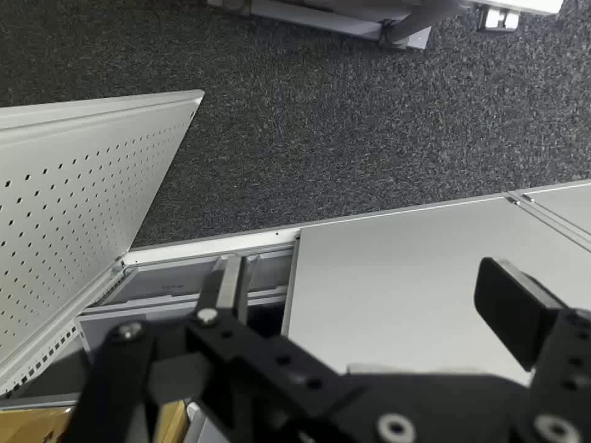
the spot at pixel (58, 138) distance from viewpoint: 0.571 metres.
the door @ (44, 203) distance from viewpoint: 0.639 metres.
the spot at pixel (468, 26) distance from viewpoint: 1.151 metres.
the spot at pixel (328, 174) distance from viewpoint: 1.296 metres.
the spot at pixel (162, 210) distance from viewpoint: 1.368 metres.
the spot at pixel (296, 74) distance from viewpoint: 1.210 metres.
